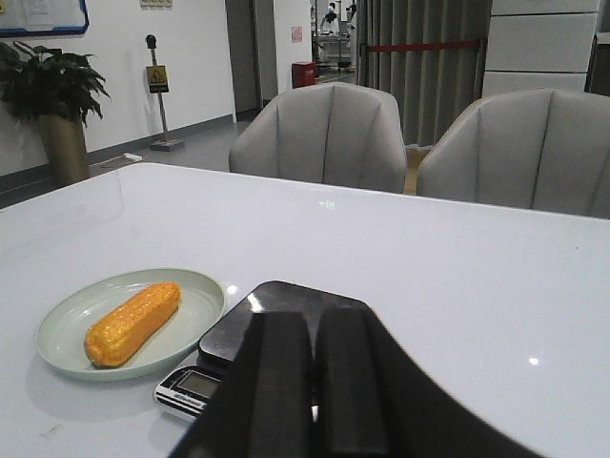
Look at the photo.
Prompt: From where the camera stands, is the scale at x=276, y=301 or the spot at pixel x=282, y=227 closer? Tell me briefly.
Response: Should be the scale at x=276, y=301.

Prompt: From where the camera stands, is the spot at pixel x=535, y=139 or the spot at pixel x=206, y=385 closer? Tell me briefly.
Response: Should be the spot at pixel x=206, y=385.

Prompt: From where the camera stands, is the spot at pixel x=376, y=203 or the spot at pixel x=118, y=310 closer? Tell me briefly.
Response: Should be the spot at pixel x=118, y=310.

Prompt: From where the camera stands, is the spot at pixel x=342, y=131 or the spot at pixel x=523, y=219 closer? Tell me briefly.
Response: Should be the spot at pixel x=523, y=219.

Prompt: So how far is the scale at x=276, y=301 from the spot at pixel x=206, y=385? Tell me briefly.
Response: ~125 mm

